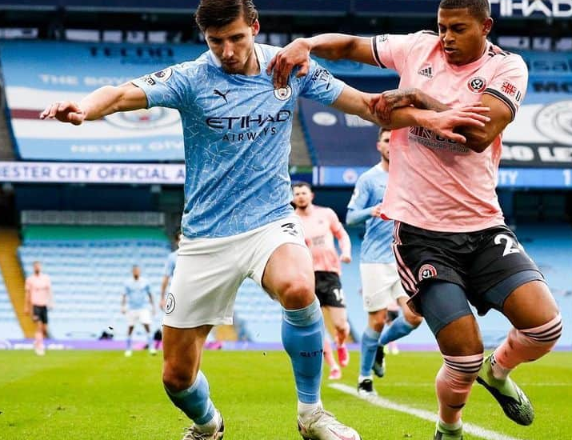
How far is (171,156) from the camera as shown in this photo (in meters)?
33.5

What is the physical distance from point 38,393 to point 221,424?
6171mm

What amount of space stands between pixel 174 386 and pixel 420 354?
61.9 ft

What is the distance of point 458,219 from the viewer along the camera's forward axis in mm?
6146

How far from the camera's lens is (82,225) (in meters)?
34.7

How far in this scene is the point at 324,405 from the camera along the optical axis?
10.5 metres

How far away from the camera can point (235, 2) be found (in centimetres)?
585

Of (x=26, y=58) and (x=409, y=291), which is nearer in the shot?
(x=409, y=291)

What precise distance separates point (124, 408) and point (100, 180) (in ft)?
72.9

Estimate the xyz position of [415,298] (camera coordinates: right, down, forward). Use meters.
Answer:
(0.68, 0.41, 6.22)

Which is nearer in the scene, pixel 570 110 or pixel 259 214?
pixel 259 214

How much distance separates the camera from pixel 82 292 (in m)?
32.1

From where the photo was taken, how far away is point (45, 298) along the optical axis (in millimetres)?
24958

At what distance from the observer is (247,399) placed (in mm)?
11542

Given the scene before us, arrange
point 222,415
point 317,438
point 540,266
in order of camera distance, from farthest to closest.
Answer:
1. point 540,266
2. point 222,415
3. point 317,438

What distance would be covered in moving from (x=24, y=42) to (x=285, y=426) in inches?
1185

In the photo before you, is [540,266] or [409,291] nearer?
[409,291]

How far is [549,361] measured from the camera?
20993mm

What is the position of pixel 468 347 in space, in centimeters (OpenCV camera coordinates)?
(93, 65, 605)

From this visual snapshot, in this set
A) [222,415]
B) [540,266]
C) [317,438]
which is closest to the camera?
[317,438]

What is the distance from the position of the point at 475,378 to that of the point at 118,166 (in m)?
26.7

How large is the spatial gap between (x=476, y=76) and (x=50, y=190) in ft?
99.4

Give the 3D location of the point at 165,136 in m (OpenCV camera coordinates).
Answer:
(-3.49, -2.42, 34.10)
